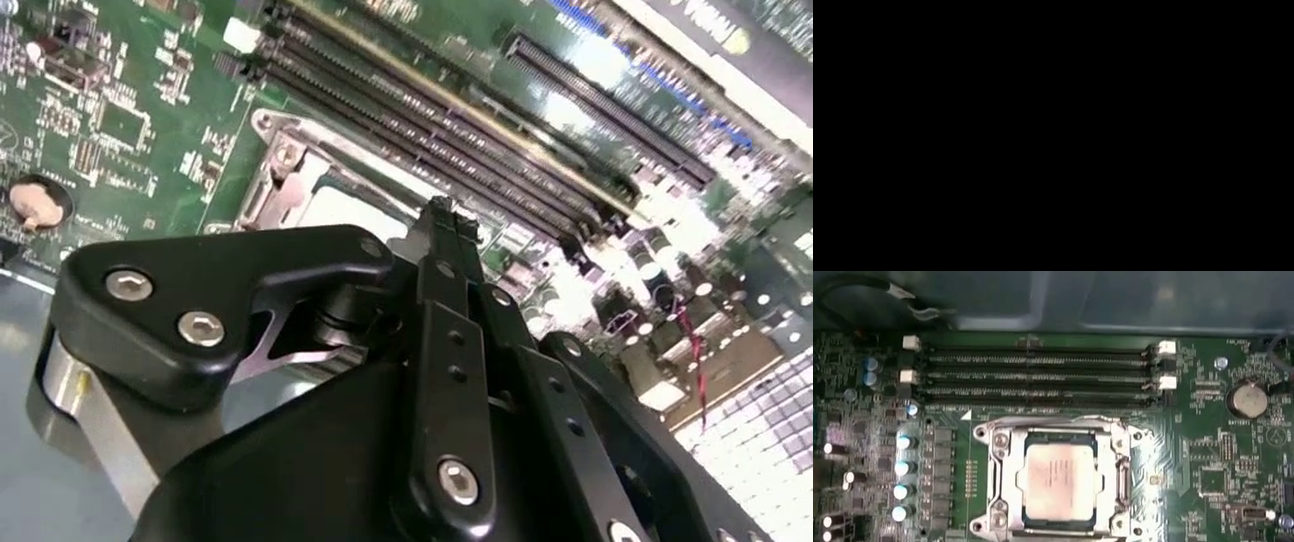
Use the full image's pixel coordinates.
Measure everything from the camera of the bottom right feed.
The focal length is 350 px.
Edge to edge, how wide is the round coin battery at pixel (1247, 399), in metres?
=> 0.023 metres
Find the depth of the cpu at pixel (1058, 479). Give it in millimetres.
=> 199 millimetres
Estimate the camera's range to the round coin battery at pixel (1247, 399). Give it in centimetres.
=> 20.4 centimetres
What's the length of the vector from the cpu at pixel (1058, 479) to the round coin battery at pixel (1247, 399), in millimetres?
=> 123 millimetres
